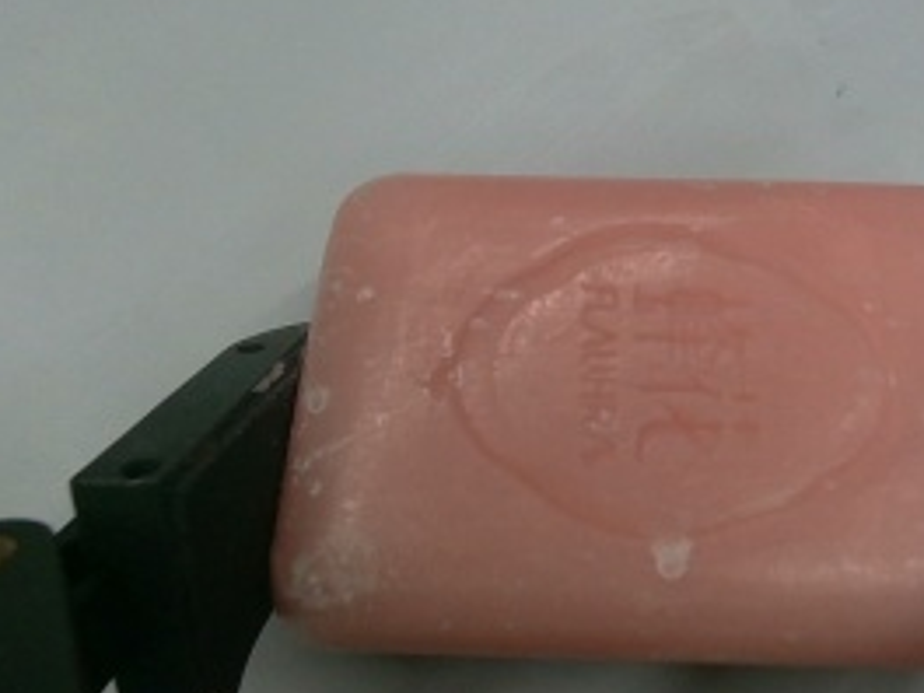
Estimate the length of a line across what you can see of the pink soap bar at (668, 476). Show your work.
Physical span ≈ 4.4 cm
Opposite edges: (665, 657), (673, 184)
Apparent span = √((673 - 665)² + (657 - 184)²) = 473 px
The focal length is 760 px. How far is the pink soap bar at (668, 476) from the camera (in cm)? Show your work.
Depth = focal length × physical span / apparent span = 760 × 4.4 / 473 = 7.1 cm
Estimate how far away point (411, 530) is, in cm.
6.4
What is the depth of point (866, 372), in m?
0.070
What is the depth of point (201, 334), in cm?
10.9
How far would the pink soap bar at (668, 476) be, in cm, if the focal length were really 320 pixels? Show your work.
Depth = focal length × physical span / apparent span = 320 × 4.4 / 473 = 3.0 cm
